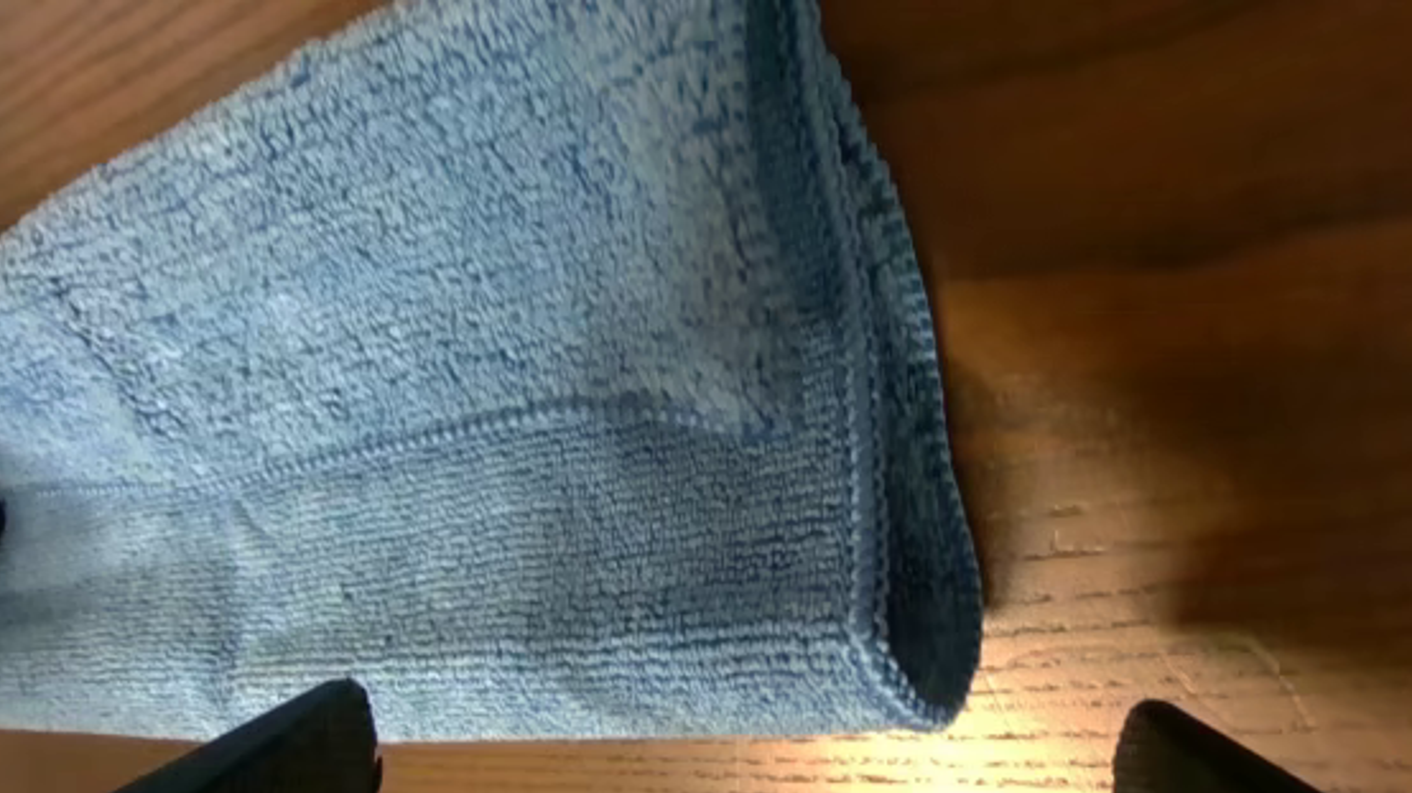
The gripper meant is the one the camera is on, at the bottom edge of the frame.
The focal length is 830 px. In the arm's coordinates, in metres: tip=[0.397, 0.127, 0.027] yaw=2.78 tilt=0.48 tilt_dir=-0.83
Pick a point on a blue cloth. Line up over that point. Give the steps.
Blue cloth: at (439, 386)
Spot straight below the gripper: (773, 719)
Error right in the image ≈ -0.066 m
Error up in the image ≈ 0.036 m
Image right, in the arm's axes = (cos(yaw), sin(yaw)) = (cos(2.78), sin(2.78)) = (-0.935, 0.354)
Image up, in the arm's axes = (-sin(yaw), cos(yaw)) = (-0.354, -0.935)
Move = error right × image right + error up × image up = -0.066 × (-0.935, 0.354) + 0.036 × (-0.354, -0.935) = (0.049, -0.057) m
Target = tip + move = (0.397, 0.127) + (0.049, -0.057) = (0.446, 0.070) m
Distance to move = √(0.049² + (-0.057)²) = 0.075 m
Already lined up (within 0.02 m)? 0.075 ≥ 0.02, so no
